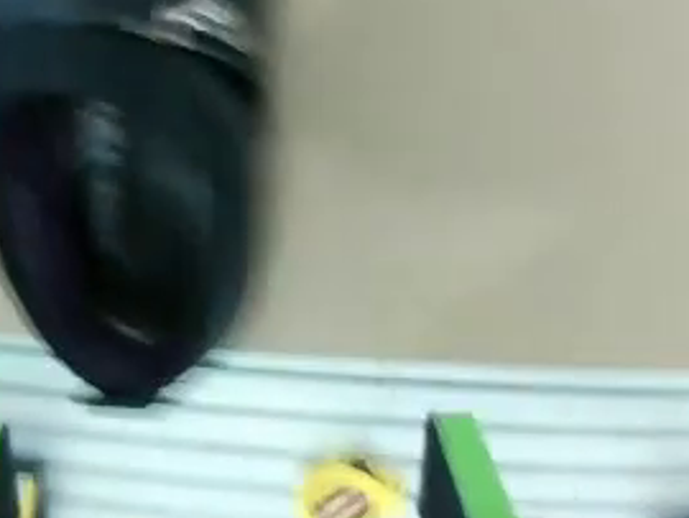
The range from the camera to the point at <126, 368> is 0.261 m.
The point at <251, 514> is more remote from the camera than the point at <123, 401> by 0.329 m.
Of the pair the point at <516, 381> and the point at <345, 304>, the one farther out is the point at <516, 381>.
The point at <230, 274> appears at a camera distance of 0.267 m.
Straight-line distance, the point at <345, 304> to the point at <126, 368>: 0.116 m.
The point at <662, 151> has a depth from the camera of 0.325 m.
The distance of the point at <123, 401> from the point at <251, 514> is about 0.352 m.
